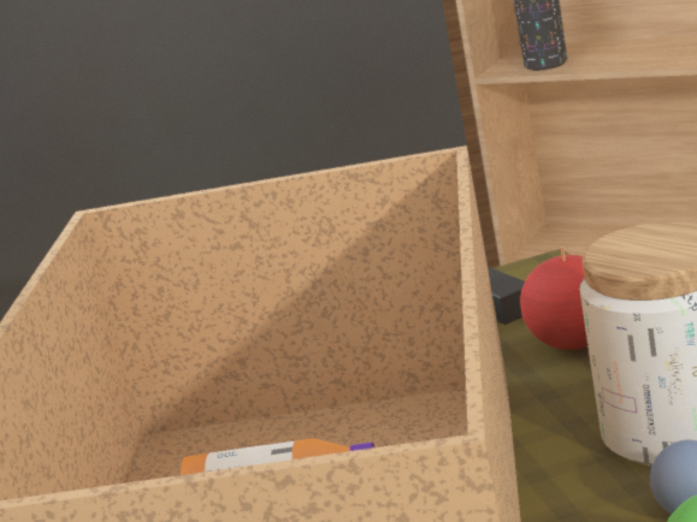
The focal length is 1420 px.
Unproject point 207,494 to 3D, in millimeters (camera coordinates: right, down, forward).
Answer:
(-56, 94, 566)

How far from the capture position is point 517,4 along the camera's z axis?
2099 millimetres

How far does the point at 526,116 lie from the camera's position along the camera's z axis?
2.318 meters

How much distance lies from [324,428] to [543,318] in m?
0.166

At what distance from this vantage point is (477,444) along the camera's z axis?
550 mm

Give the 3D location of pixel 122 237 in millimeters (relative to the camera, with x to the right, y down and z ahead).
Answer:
(-149, -15, 932)

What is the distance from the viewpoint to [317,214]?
0.918m

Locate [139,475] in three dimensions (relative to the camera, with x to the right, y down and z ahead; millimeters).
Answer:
(-138, 142, 933)

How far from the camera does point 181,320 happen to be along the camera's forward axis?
0.952 meters

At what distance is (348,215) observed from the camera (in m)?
0.917

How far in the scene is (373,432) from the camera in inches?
36.44

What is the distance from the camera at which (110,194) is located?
4.298 feet

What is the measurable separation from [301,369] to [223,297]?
0.073m

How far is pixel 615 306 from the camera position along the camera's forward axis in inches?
31.18
